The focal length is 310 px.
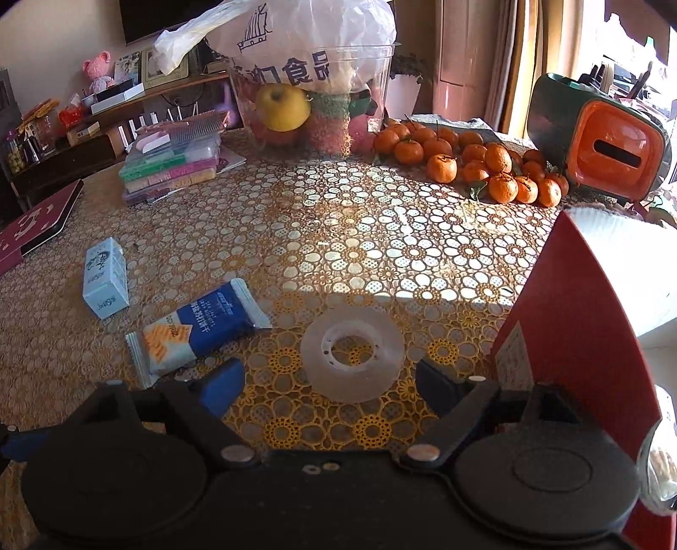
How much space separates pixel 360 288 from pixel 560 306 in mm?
140

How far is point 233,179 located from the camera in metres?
0.347

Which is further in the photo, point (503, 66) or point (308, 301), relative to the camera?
point (503, 66)

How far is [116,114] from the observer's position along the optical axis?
126.7cm

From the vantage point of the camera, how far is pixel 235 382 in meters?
0.117

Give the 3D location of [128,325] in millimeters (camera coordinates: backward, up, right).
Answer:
(-206, -29, -158)

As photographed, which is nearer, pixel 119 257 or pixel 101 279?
pixel 101 279

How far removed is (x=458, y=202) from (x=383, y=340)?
0.192 m

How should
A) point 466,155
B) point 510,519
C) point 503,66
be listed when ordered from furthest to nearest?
point 503,66
point 466,155
point 510,519

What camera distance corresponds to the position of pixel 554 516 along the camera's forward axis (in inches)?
1.25

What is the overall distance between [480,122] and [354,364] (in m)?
0.494

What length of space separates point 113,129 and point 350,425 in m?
1.940

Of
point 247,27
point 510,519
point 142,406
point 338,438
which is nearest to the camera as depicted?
point 510,519

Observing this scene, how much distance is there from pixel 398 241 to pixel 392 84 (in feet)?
4.243

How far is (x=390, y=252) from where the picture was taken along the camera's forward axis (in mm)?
246

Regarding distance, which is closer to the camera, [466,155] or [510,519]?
[510,519]

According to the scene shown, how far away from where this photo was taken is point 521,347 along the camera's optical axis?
13.3 cm

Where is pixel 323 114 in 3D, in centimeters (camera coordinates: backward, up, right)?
(-32.3, 20.0, -1.1)

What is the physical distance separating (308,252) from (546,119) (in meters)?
0.369

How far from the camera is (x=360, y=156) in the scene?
0.369m

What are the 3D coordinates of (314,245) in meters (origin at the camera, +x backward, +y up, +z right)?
(-0.255, 0.035, -0.015)

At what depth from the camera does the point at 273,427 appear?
156mm

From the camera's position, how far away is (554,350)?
0.103m
